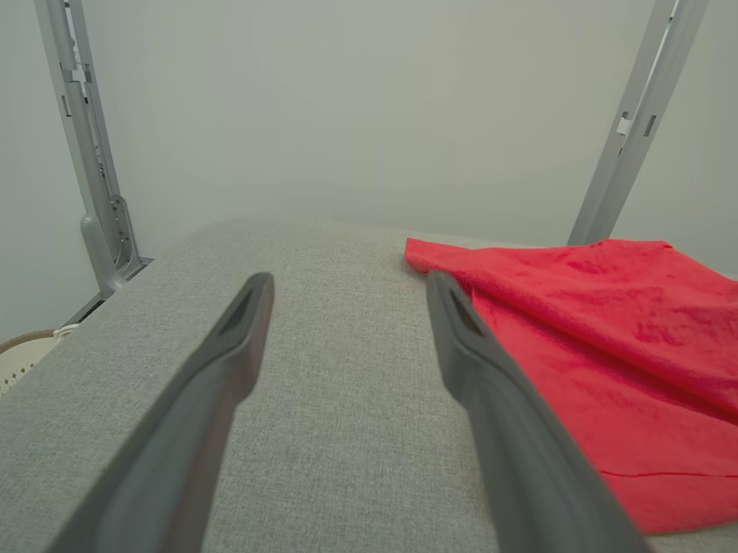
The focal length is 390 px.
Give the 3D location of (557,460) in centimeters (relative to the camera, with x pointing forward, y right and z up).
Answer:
(6.0, 2.8, -2.8)

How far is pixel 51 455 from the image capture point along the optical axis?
0.667ft

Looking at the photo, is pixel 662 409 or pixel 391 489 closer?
pixel 391 489

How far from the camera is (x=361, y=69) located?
0.653m

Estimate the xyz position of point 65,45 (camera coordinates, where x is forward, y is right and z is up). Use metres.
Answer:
(0.571, -0.510, 0.392)

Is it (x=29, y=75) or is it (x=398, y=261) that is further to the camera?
(x=29, y=75)

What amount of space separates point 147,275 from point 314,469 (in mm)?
284

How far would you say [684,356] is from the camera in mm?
284

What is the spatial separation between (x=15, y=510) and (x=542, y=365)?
32.5 cm

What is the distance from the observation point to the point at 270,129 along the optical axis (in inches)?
28.10

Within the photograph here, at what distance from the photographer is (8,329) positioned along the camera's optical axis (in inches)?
21.39

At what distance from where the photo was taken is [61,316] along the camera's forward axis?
656 millimetres

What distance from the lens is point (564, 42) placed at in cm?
61.6

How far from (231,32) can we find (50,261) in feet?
1.679

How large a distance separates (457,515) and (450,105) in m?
0.640

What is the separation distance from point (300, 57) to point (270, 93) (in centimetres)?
8.2

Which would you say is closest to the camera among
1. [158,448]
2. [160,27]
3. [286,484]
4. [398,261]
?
[158,448]

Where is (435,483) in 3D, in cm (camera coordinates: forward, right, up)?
(21.4, 3.5, -11.2)

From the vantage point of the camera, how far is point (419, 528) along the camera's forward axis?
195 millimetres

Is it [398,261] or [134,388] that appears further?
[398,261]

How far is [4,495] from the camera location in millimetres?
182

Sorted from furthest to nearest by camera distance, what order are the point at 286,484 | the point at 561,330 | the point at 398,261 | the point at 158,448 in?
the point at 398,261 → the point at 561,330 → the point at 286,484 → the point at 158,448

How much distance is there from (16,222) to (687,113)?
109.3cm
